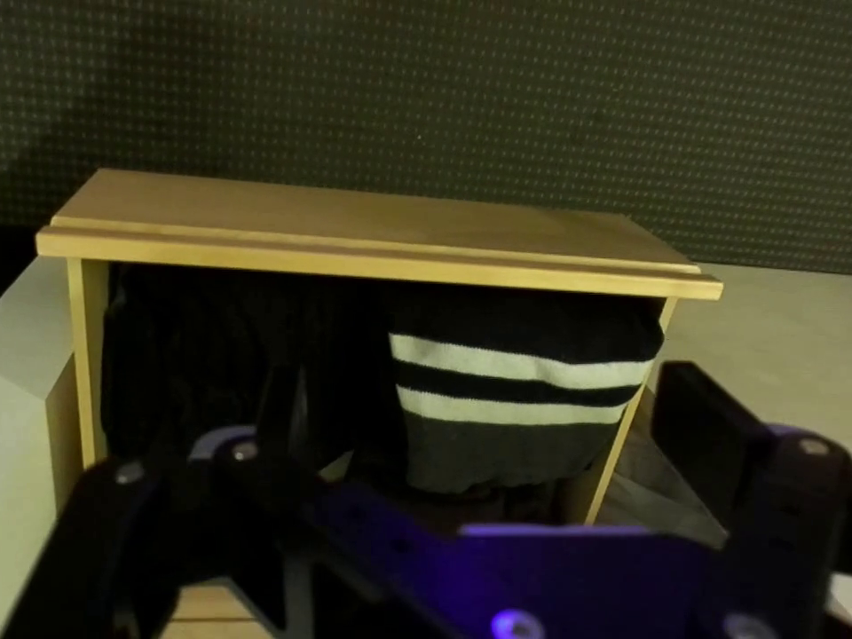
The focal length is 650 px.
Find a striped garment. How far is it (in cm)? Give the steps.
Position in the image: (517, 390)
Endpoints: (396, 388), (632, 398)
Span in pixels = √((632 − 396)² + (398 − 388)²) = 236 px
True span ≈ 24.6 cm
Depth = focal length × true span / span in pixels = 650 × 24.6 / 236 = 67.8 cm
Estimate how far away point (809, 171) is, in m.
1.412
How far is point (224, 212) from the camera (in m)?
0.650
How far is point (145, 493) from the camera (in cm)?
10.2
